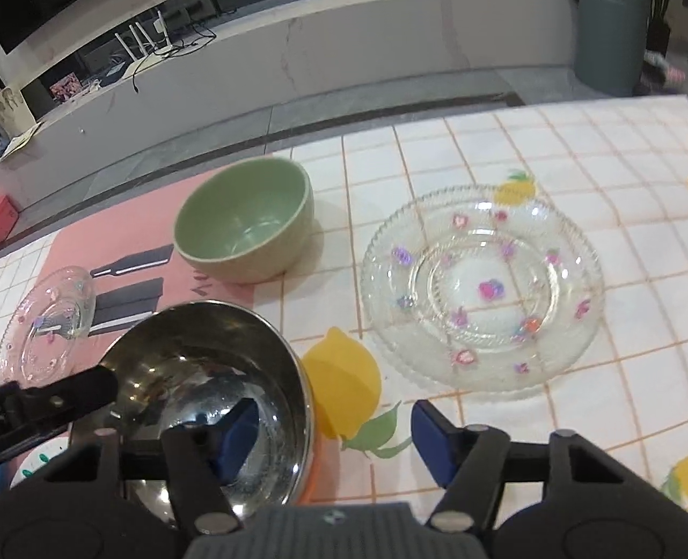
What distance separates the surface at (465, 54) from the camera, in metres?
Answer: 1.16 m or so.
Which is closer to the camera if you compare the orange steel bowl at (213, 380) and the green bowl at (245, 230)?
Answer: the orange steel bowl
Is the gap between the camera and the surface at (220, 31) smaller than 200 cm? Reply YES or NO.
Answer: YES
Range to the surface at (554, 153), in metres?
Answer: 0.30 m from the camera.
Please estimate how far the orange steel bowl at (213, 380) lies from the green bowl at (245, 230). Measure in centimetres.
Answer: Roughly 14 cm in a straight line.
